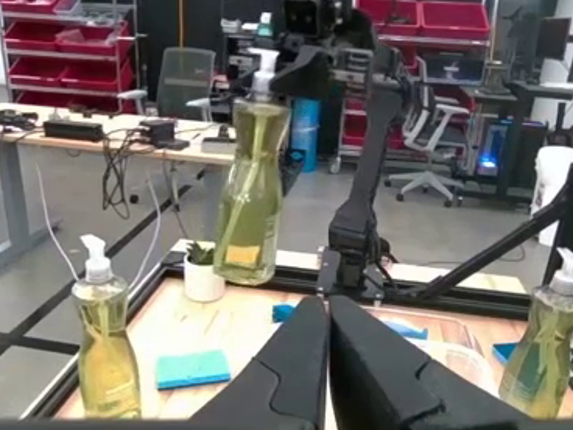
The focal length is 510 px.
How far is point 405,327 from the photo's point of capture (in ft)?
2.828

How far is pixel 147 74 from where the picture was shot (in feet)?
16.768

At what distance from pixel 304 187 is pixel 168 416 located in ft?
12.172

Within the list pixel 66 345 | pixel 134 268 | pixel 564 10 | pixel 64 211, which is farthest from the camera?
pixel 564 10

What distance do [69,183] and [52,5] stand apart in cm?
180.6

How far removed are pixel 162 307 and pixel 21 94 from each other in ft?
15.731

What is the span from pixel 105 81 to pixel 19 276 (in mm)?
2672

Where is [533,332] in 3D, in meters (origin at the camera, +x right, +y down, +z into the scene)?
(0.308, 0.147, 0.623)

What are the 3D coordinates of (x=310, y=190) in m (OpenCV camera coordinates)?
(0.199, -0.197, 4.229)

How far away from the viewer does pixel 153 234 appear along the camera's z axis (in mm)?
3171

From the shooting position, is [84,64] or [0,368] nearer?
[0,368]

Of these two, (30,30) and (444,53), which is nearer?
(444,53)

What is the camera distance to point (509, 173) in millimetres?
4032

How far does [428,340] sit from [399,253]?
2401 millimetres

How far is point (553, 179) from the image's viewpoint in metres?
3.345

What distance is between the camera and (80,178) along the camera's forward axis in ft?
13.594

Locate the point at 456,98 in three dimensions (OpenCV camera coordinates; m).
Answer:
(1.418, -0.963, 4.243)

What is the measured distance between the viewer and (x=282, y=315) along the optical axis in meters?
0.884

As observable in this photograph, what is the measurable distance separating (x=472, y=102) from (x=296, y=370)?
4.322 meters

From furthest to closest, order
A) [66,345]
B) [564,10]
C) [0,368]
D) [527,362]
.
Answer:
[564,10] > [66,345] > [0,368] > [527,362]

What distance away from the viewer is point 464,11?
419.9cm

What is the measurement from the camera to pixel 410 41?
4.252 m
